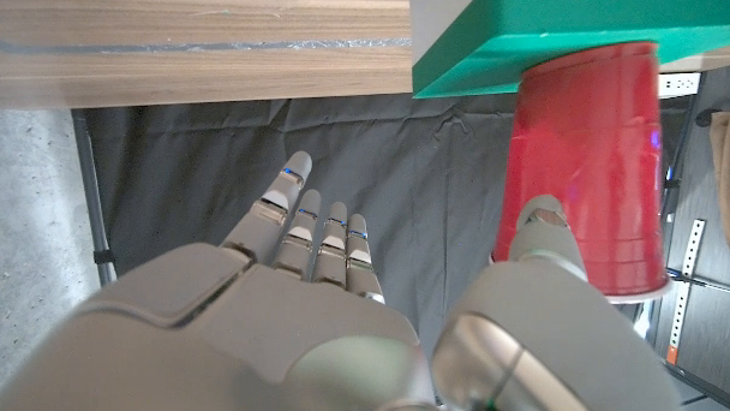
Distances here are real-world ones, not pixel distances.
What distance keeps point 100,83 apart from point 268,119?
248 millimetres

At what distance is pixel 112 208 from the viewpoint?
0.530 m

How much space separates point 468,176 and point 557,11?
60.5 centimetres

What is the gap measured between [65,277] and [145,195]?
212 millimetres

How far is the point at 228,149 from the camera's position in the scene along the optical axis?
21.63 inches

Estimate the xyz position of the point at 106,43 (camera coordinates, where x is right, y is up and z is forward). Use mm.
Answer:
(-249, 143, 262)

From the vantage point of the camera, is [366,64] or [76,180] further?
[76,180]

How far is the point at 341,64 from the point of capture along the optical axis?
1.260 feet

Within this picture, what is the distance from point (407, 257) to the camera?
685 mm

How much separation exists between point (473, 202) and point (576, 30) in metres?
0.623

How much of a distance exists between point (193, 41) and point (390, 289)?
596 millimetres

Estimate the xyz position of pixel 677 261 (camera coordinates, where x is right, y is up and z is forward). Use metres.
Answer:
(1.903, -0.317, 1.626)

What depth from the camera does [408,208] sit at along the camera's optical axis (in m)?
0.664

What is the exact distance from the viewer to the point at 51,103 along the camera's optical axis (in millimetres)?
432

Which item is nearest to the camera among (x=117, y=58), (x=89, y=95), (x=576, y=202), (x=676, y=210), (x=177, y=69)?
(x=576, y=202)

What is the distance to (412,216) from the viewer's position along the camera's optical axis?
670 mm

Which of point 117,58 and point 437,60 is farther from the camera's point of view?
point 117,58

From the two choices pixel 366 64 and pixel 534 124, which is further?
pixel 366 64

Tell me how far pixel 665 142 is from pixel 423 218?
0.817m

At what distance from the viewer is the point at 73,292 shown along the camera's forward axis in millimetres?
527

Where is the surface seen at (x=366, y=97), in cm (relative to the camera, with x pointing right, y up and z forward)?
(0.4, 21.6, 59.6)

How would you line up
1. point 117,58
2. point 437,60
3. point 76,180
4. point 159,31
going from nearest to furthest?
point 437,60 → point 159,31 → point 117,58 → point 76,180

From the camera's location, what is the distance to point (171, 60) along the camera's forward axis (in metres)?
0.316
